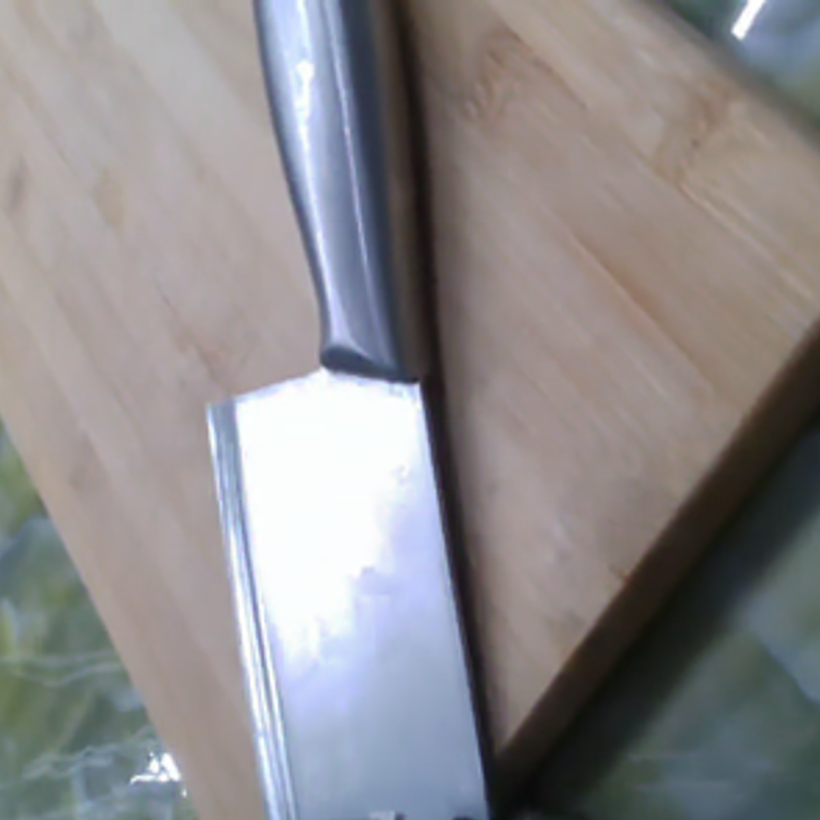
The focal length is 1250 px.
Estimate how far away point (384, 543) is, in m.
0.24
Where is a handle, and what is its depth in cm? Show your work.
Location: (332, 56)
Opposite edges: (294, 197), (412, 177)
Size in the image = √((412 − 294)² + (197 − 177)²) = 120 px
Real size ≈ 2.3 cm
Depth = focal length × real size ÷ size in the image = 1250 × 2.3 ÷ 120 = 24.0 cm
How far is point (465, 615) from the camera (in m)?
0.24
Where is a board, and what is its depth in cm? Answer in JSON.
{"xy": [676, 254], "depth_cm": 22.1}
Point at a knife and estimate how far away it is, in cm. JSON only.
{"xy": [332, 512], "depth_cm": 25.0}
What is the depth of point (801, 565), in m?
0.22
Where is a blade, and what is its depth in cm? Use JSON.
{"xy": [343, 582], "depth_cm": 24.8}
